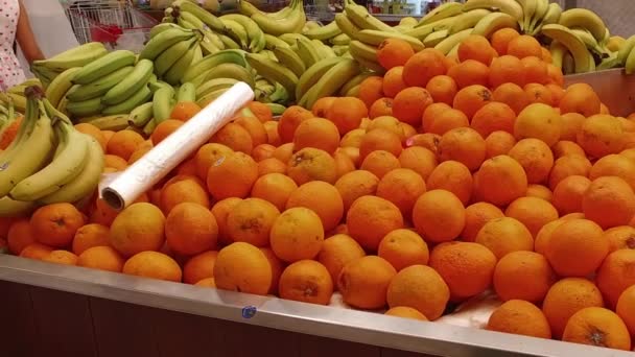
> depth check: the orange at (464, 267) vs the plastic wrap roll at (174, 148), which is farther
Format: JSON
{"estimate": "plastic wrap roll"}
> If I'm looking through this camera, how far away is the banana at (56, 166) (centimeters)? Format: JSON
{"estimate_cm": 119.9}
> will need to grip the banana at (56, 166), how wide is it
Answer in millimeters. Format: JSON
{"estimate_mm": 38}
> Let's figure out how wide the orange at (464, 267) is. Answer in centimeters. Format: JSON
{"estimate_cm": 7.8}
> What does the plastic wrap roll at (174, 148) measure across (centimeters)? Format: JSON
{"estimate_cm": 3.7}
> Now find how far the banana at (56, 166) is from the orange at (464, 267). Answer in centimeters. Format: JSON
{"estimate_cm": 58.1}
